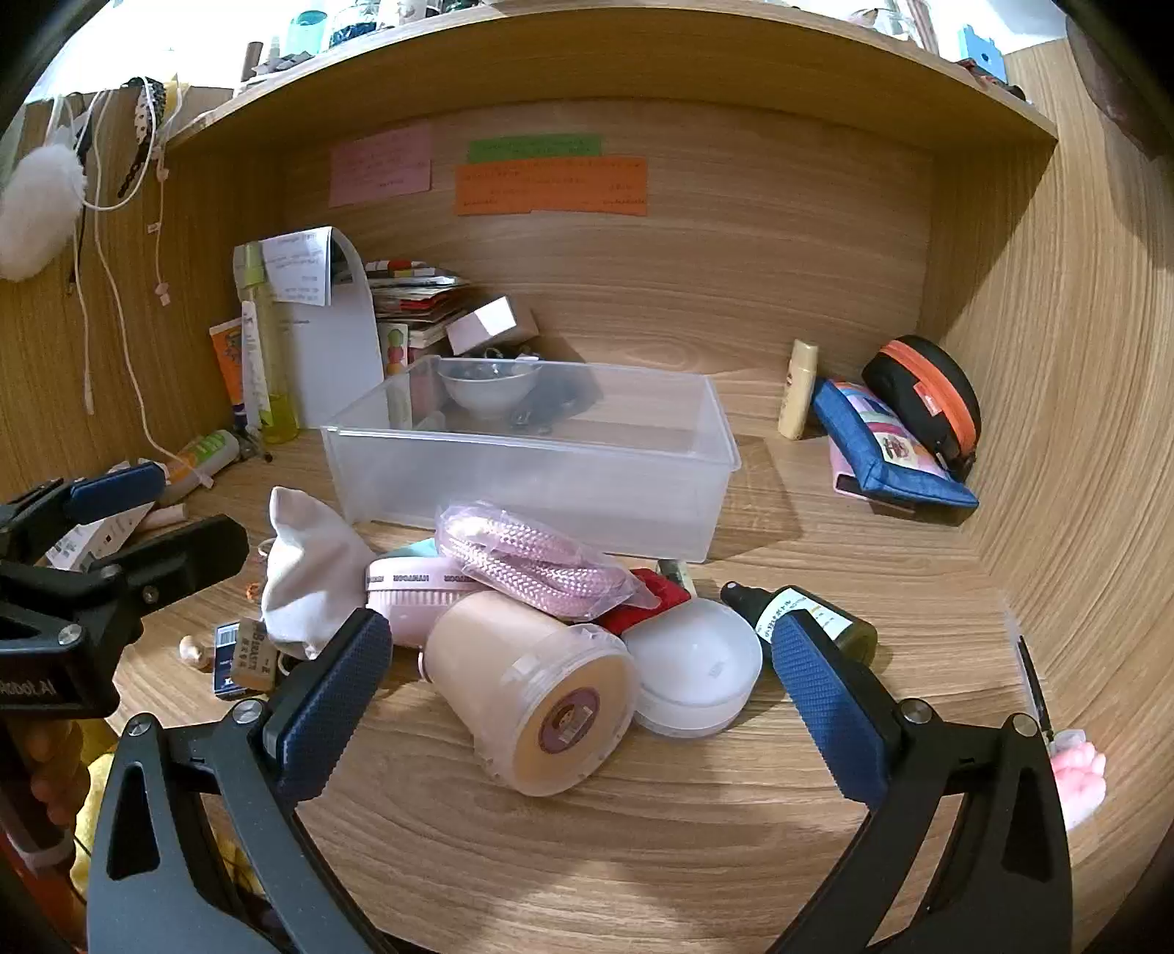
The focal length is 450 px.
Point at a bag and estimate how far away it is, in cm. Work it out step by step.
Pixel: (529, 562)
Edge pixels: (438, 519), (624, 605)
Apparent span = sqrt((624 - 438)^2 + (605 - 519)^2) = 205 px
Actual span: about 8.2 cm
Distance from the camera = focal length * actual span / apparent span = 450 * 8.2 / 205 = 18.0 cm
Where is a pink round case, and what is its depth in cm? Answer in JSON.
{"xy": [412, 595], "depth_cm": 17.4}
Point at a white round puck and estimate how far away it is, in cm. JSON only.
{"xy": [698, 665], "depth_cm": 17.7}
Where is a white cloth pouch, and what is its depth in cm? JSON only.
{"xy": [301, 580], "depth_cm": 16.5}
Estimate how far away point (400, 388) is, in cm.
35.0
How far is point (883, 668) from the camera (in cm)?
19.5
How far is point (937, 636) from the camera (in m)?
0.208
